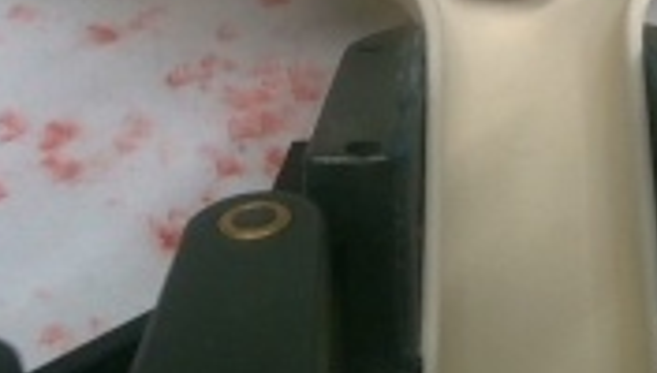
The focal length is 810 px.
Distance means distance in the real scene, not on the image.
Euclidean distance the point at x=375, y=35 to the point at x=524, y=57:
2.0 centimetres
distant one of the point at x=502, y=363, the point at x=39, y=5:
the point at x=39, y=5
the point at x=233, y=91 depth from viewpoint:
11.8 centimetres
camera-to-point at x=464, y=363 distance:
9.6 centimetres
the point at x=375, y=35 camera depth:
9.8 centimetres
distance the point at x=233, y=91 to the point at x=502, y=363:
5.3 centimetres
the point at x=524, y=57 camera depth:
10.1 centimetres
